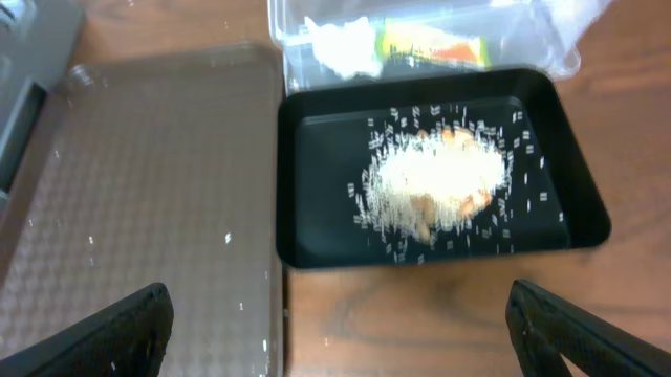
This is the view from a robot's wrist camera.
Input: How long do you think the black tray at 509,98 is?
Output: about 273 mm
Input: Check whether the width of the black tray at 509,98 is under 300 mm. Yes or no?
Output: yes
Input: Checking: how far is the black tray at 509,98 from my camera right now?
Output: about 359 mm
